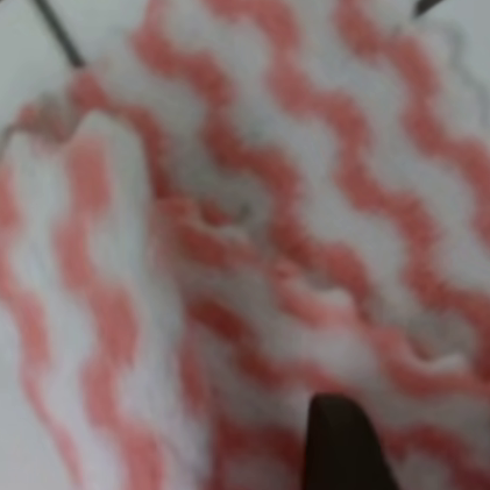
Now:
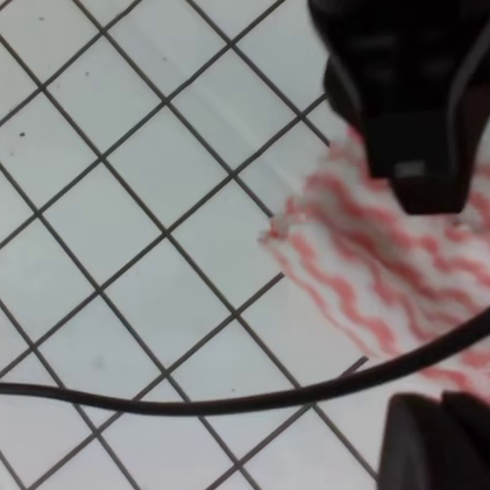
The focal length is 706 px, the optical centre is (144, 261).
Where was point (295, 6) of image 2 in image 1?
out of view
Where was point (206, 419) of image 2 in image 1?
out of view
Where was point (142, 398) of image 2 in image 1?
out of view
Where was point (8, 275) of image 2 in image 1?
out of view
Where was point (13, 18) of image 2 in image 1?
out of view
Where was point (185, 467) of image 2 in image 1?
out of view
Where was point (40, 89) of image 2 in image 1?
out of view
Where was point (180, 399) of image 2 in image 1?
out of view
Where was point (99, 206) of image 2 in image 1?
out of view
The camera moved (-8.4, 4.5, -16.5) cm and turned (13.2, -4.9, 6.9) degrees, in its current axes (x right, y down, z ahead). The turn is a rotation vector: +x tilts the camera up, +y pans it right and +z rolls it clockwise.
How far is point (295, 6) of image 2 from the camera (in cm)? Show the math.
In image 1: out of view, so can't triangulate
Depth ≈ 32.7 cm
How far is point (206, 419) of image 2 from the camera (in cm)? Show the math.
In image 1: out of view, so can't triangulate
Depth ≈ 30.0 cm
